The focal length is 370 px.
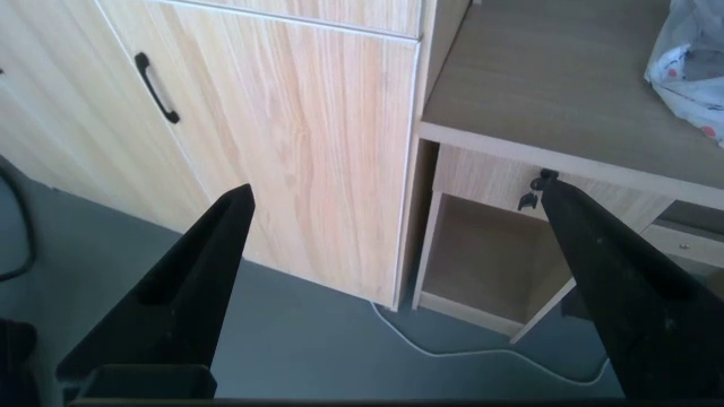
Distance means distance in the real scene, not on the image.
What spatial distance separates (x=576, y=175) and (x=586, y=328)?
30.17 inches

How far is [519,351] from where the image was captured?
0.998 meters

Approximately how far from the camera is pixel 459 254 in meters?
1.013

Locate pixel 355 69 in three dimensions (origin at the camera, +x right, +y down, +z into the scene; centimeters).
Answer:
(-0.9, -17.0, 44.0)

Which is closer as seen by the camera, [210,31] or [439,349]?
[210,31]

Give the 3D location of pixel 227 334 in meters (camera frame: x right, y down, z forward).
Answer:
(-0.384, 0.346, 1.054)

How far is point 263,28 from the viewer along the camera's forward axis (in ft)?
1.436

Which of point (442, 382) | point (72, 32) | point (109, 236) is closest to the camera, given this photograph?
point (72, 32)

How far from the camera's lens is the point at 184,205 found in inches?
36.85

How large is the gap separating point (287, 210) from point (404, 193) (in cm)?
27.7

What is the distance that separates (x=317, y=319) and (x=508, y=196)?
717 millimetres

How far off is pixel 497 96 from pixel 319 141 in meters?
0.259

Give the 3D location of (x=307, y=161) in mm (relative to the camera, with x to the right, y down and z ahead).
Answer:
(-91, -83, 605)

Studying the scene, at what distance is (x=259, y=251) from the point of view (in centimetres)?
98.5

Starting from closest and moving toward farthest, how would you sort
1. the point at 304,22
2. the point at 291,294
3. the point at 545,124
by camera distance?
1. the point at 304,22
2. the point at 545,124
3. the point at 291,294

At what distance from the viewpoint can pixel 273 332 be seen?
1.063 meters

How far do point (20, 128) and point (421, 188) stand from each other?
1.029m

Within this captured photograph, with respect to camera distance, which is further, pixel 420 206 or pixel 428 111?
pixel 420 206

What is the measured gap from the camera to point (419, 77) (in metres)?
0.432

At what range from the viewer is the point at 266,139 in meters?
0.596

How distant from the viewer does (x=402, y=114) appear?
469 mm

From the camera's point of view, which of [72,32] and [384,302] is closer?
[72,32]

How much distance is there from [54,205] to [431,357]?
4.805ft
